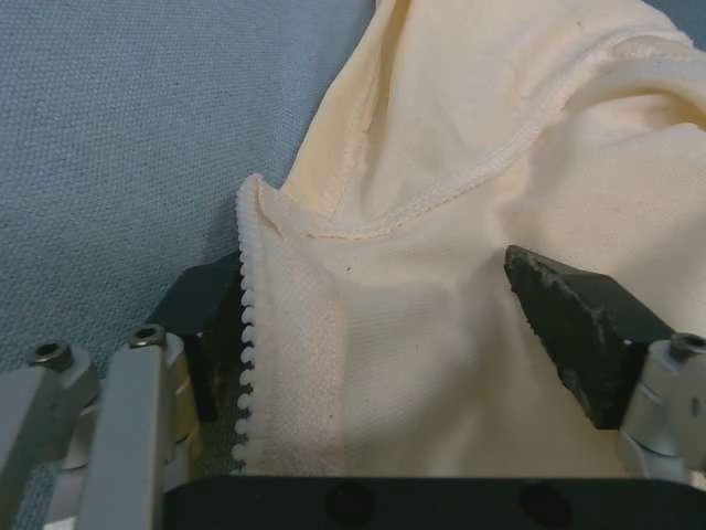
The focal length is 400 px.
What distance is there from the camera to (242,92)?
0.137 m

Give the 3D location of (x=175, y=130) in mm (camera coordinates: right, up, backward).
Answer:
(-52, 40, -123)

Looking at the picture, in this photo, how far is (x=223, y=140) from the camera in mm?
132

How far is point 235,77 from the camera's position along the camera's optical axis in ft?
0.446

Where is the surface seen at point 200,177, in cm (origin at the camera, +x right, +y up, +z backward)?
(-4.6, 2.7, -12.7)

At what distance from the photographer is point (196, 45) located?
12.8 cm

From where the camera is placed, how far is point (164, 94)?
0.397 ft

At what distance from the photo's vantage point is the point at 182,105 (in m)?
0.124

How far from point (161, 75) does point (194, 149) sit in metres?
0.023

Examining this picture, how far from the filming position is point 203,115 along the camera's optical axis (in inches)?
5.07

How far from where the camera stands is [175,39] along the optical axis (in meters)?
0.124

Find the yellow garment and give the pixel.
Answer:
(442, 187)
